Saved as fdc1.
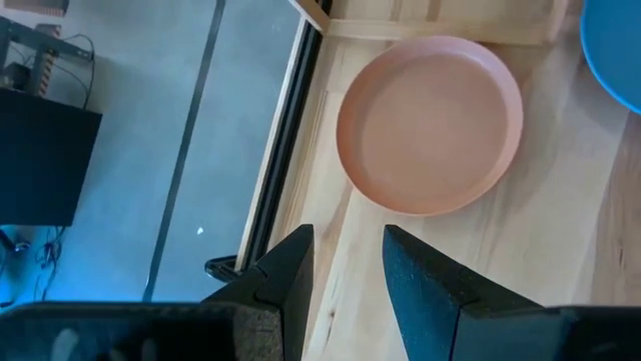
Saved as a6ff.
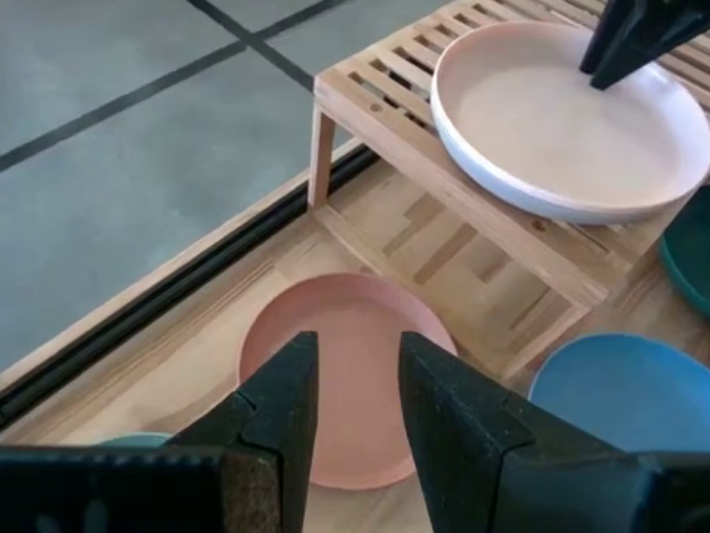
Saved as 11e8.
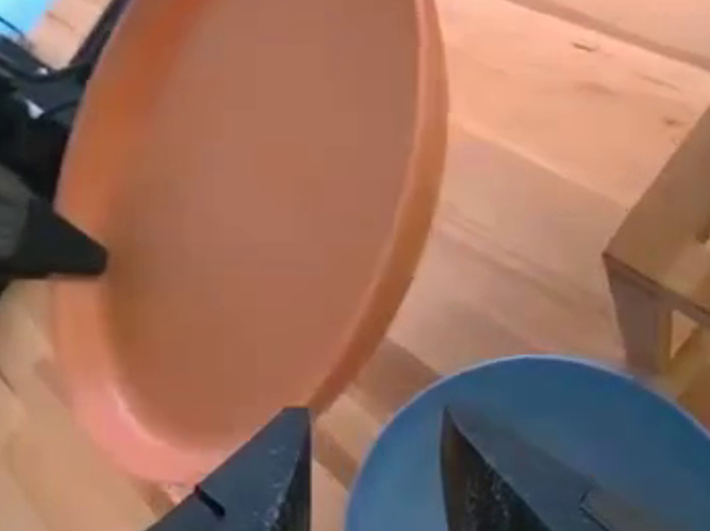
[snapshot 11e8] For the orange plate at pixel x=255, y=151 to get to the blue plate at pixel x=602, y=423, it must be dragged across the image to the right.
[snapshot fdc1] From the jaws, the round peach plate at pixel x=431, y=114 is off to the right as seen in the photo.
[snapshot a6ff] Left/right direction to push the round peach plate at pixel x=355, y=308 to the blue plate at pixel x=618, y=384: right.
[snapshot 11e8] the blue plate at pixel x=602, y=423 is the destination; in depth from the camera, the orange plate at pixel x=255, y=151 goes farther
